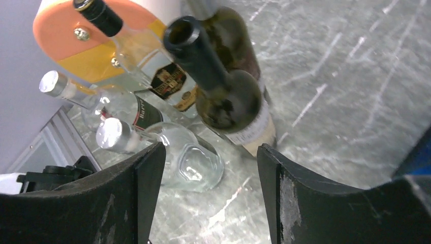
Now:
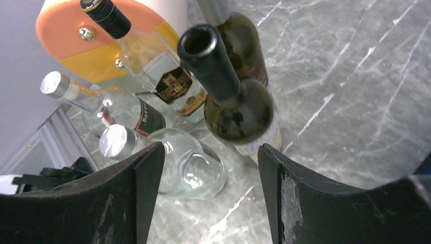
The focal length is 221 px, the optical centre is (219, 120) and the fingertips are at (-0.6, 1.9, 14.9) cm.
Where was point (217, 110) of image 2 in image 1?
[207, 100]
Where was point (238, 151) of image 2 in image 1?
[231, 141]
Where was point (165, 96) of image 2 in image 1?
[160, 91]
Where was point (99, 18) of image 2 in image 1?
[92, 16]
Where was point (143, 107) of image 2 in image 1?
[140, 103]
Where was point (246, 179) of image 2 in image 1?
[243, 171]
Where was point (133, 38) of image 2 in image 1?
[127, 36]
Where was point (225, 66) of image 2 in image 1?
[209, 56]
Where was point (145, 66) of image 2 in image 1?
[139, 63]
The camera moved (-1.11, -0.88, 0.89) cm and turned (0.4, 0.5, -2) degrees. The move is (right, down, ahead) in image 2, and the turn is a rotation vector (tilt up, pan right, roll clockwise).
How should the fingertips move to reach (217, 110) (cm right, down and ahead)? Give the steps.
Same point in image 1: (207, 100)
Lens distortion: small
Corrected for the turn = (207, 100) rotated by (-0.4, -0.5, 2) degrees = (206, 101)
Disparity in x = 206 - 217 = -11 px
Pixels from centre = 206 - 219 = -13 px
Depth = (focal length × move right - pixels from centre × move ahead) / disparity = (221 × (-1.11) - (-13) × 0.89) / (-11) = (-245.31 - (-11.57)) / (-11) = -233.74 / (-11) = 21.2 cm
Right of the camera = (x - centre x) × depth / focal length = (217 - 219) × 21.2 / 221 = -0.2 cm
Down from the camera = (y - centre y) × depth / focal length = (110 - 120) × 21.2 / 221 = -1.0 cm
Offset = (right, down, depth) - fingertips = (-0.2, -1.0, 21.2) - (-0.6, 1.9, 14.9) = (0.4, -2.9, 6.3) cm
Between the fingers? no
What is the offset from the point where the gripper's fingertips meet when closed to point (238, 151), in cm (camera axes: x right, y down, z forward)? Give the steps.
Same point in image 1: (231, 141)
Lens distortion: small
Corrected for the turn = (231, 141) rotated by (-0.4, -0.5, 2) degrees = (228, 143)
Disparity in x = 228 - 238 = -10 px
Pixels from centre = 228 - 219 = 9 px
Depth = (focal length × move right - pixels from centre × move ahead) / disparity = (221 × (-1.11) - 9 × 0.89) / (-10) = (-245.31 - 8.01) / (-10) = -253.32 / (-10) = 25.3 cm
Right of the camera = (x - centre x) × depth / focal length = (238 - 219) × 25.3 / 221 = 2.2 cm
Down from the camera = (y - centre y) × depth / focal length = (151 - 120) × 25.3 / 221 = 3.5 cm
Offset = (right, down, depth) - fingertips = (2.2, 3.5, 25.3) - (-0.6, 1.9, 14.9) = (2.8, 1.6, 10.4) cm
Between the fingers? no
